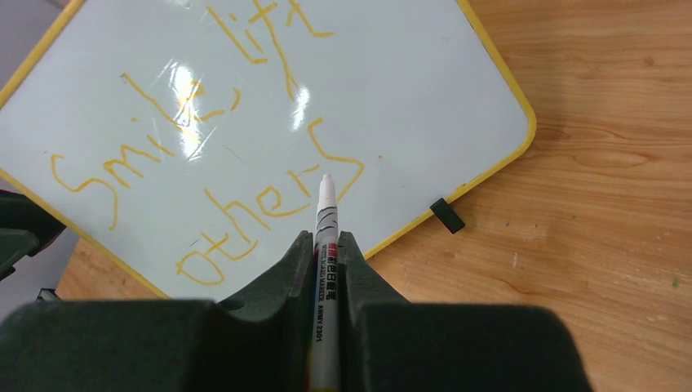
Looking through the camera, the surface at column 255, row 187 is about 276 millimetres away.
From where the picture was taken, the surface at column 614, row 265 is about 235 millimetres away.
Measured in 3D, the distance from the surface at column 454, row 223 to the surface at column 275, row 55 is 183 millimetres.
